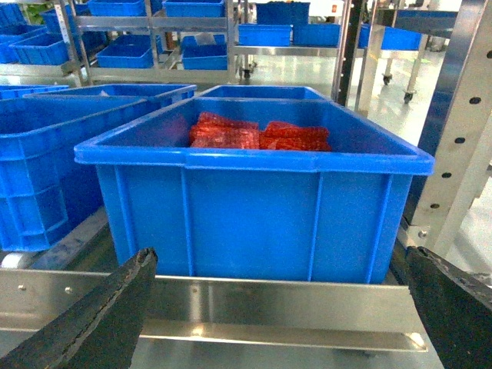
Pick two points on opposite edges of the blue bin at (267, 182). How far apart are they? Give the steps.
Actual size ≈ 32.0 cm
Edges: (98, 176), (409, 188)
Apparent size = √((409 − 98)² + (188 − 176)²) = 311 px
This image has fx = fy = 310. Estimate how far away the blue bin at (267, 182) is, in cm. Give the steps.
Distance from the camera = focal length × actual size ÷ apparent size = 310 × 32.0 ÷ 311 = 31.9 cm
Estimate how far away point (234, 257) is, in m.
0.352
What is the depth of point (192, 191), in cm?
32.0
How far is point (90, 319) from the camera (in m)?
0.069
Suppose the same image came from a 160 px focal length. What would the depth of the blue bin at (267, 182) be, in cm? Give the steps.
Distance from the camera = focal length × actual size ÷ apparent size = 160 × 32.0 ÷ 311 = 16.5 cm
